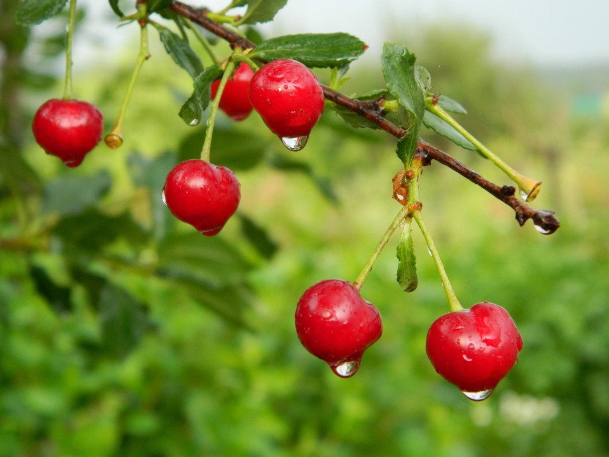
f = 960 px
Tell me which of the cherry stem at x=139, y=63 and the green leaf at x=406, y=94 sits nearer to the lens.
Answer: The green leaf
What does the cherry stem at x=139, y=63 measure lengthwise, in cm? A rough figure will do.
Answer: 3 cm
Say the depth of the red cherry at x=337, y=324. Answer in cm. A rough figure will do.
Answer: 19 cm
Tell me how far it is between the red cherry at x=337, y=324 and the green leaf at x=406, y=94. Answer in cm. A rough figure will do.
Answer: 5 cm
